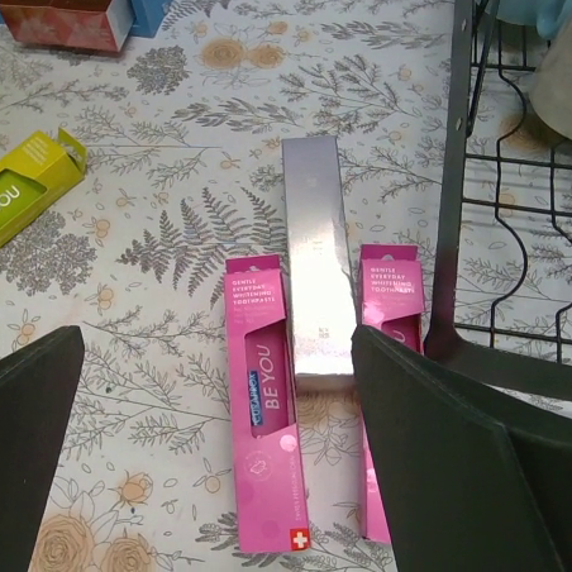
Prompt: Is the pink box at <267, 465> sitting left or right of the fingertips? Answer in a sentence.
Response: In this image, the pink box at <267, 465> sits on the gripper's right.

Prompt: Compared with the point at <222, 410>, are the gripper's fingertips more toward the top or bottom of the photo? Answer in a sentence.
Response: The gripper's fingertips are closer to the top edge than the point at <222, 410>.

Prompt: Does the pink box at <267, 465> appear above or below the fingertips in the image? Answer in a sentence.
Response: The pink box at <267, 465> appears below the fingertips in the image.

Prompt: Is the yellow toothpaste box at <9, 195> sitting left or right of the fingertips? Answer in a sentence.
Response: In this image, the yellow toothpaste box at <9, 195> sits on the gripper's left.

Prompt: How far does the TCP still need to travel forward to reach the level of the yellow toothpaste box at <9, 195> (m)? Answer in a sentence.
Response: For the fingertips to be even with the yellow toothpaste box at <9, 195>, the arm must advance 0.209 meters.

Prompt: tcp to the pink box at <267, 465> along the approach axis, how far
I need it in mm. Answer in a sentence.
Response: The gripper's remaining advance to be level with the pink box at <267, 465> is 11 millimeters.

